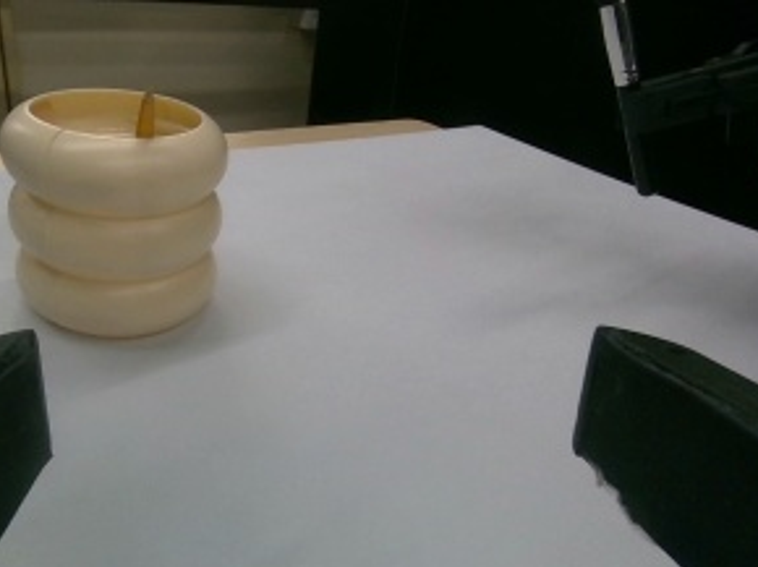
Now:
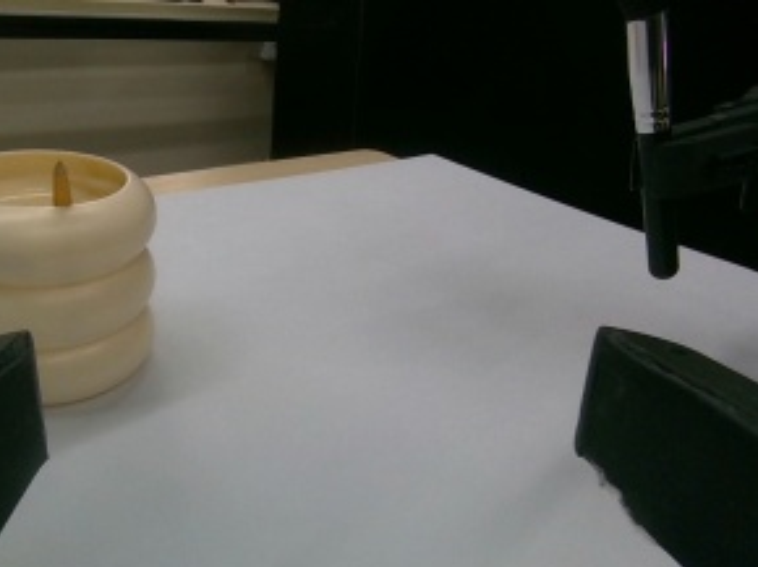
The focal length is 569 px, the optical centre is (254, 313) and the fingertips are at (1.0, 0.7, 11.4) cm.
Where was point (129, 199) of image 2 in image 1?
[205, 137]
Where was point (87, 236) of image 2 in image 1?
[165, 169]
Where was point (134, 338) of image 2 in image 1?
[198, 279]
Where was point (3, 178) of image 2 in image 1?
[77, 117]
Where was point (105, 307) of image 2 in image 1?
[175, 244]
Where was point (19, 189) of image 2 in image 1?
[93, 127]
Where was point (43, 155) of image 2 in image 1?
[114, 93]
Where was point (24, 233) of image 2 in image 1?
[107, 162]
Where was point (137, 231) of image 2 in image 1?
[211, 169]
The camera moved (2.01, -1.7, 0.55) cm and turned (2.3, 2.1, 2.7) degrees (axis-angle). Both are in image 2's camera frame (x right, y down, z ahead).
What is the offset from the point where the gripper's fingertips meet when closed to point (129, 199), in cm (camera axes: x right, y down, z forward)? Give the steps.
Match in image 1: (205, 137)
Lens distortion: small
Without the rotation = (205, 137) rotated by (-2.3, -2.1, -2.7) degrees = (177, 164)
Shift in x = 177 - 129 = 48 px
Pixels from centre = 177 - 254 = -77 px
Depth = (focal length * move right - pixels from centre * move ahead) / shift = (569 * 2.01 - (-77) * 0.55) / 48 = (1143.69 - (-42.35)) / 48 = 1186.04 / 48 = 24.7 cm
Right of the camera = (x - centre x) * depth / focal length = (129 - 254) * 24.7 / 569 = -5.4 cm
Down from the camera = (y - centre y) * depth / focal length = (199 - 313) * 24.7 / 569 = -4.9 cm
From the fingertips = (right, down, depth) - fingertips = (-5.4, -4.9, 24.7) - (1.0, 0.7, 11.4) = (-6.4, -5.6, 13.3) cm
Between the fingers? no
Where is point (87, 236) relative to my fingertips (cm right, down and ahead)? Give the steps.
Match in image 1: (165, 169)
Lens distortion: small
Without the rotation = (165, 169) rotated by (-2.3, -2.1, -2.7) degrees = (138, 197)
Shift in x = 138 - 87 = 51 px
Pixels from centre = 138 - 254 = -116 px
Depth = (focal length * move right - pixels from centre * move ahead) / shift = (569 * 2.01 - (-116) * 0.55) / 51 = (1143.69 - (-63.8)) / 51 = 1207.49 / 51 = 23.7 cm
Right of the camera = (x - centre x) * depth / focal length = (87 - 254) * 23.7 / 569 = -7.0 cm
Down from the camera = (y - centre y) * depth / focal length = (236 - 313) * 23.7 / 569 = -3.2 cm
From the fingertips = (right, down, depth) - fingertips = (-7.0, -3.2, 23.7) - (1.0, 0.7, 11.4) = (-8.0, -3.9, 12.3) cm
Between the fingers? no
